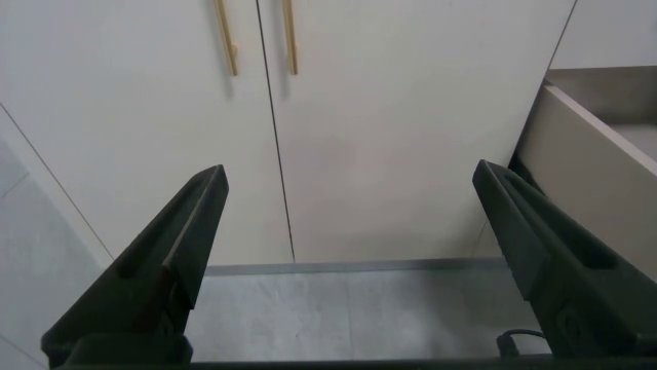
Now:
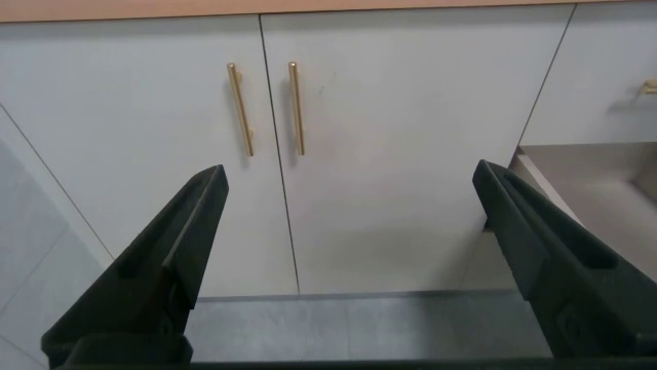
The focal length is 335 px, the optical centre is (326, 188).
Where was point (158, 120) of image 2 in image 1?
[125, 32]
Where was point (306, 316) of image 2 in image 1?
[302, 290]
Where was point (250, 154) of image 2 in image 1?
[234, 74]
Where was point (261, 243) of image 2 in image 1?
[250, 197]
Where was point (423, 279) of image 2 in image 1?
[432, 245]
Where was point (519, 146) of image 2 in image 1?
[547, 77]
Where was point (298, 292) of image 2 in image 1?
[293, 261]
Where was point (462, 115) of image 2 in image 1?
[482, 30]
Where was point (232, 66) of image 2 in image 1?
out of view
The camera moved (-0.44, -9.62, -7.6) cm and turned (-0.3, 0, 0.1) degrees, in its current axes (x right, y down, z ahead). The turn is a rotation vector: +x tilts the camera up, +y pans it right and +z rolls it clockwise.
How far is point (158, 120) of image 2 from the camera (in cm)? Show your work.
Same point in image 1: (125, 32)
Lens distortion: small
With the camera's turn undone = (125, 32) rotated by (0.3, 0, -0.1) degrees = (124, 30)
Disparity in y = 30 - 120 = -90 px
Pixels from centre = 30 - 188 = -158 px
Depth = (focal length * move down - pixels from centre * move ahead) / disparity = (335 * (-9.62) - (-158) * (-7.6)) / (-90) = (-3222.7 - 1200.8) / (-90) = -4423.5 / (-90) = 49.1 cm
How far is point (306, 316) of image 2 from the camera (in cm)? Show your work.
Same point in image 1: (302, 290)
Lens distortion: small
With the camera's turn undone = (302, 290) rotated by (0.3, 0, -0.1) degrees = (302, 288)
Disparity in y = 288 - 316 = -28 px
Pixels from centre = 288 - 188 = 100 px
Depth = (focal length * move down - pixels from centre * move ahead) / disparity = (335 * (-9.62) - 100 * (-7.6)) / (-28) = (-3222.7 - (-760)) / (-28) = -2462.7 / (-28) = 88.0 cm
